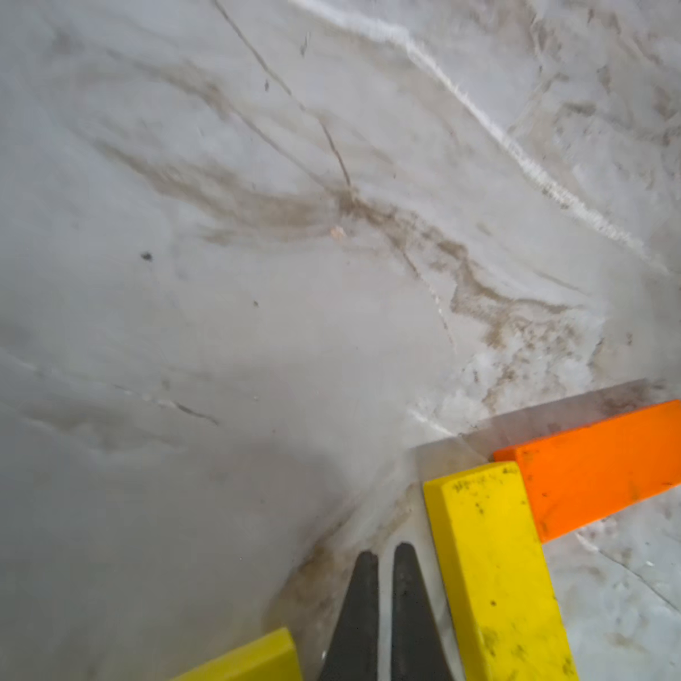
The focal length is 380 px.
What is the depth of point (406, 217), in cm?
15.2
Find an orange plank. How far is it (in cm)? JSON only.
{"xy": [592, 469], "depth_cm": 13.0}
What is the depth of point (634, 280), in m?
0.189
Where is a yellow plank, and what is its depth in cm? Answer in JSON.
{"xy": [505, 611], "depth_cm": 10.7}
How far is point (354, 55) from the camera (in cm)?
16.7
